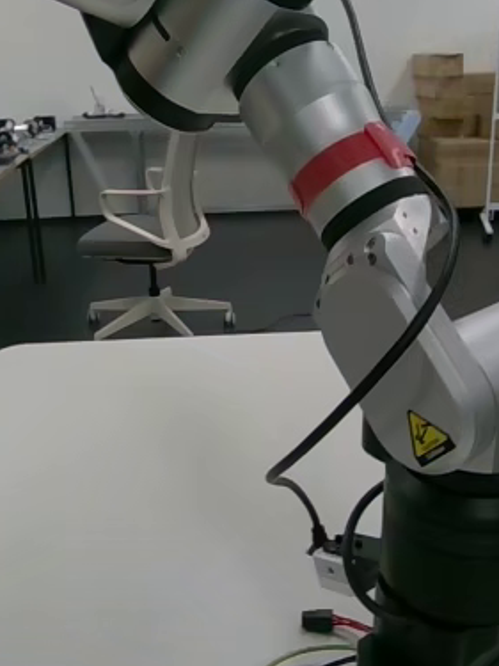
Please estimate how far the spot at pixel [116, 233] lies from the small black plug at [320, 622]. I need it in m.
2.38
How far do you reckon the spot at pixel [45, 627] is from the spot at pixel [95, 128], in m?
4.39
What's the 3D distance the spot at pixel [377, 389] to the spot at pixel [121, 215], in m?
2.61
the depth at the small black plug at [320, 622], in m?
0.57
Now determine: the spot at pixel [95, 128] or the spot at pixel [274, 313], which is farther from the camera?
spot at pixel [95, 128]
